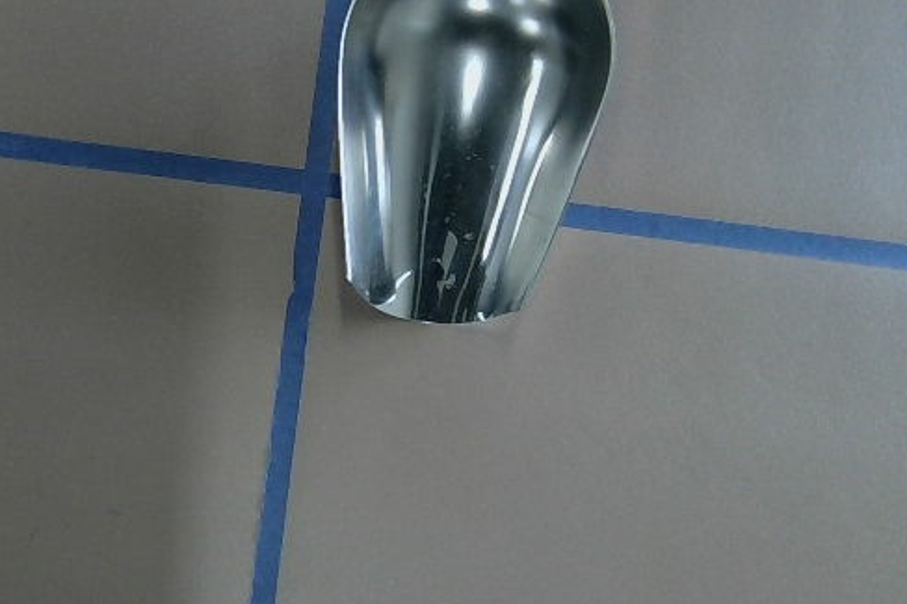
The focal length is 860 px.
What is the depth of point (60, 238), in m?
0.338
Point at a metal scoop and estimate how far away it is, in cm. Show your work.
Position in the image: (478, 30)
Endpoints: (341, 78), (606, 78)
Size in the image = 606 - 341 = 265 px
Physical size ~ 9.5 cm
Depth = focal length * physical size / size in the image = 860 * 9.5 / 265 = 30.8 cm
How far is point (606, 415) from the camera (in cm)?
34.5
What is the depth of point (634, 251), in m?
0.346
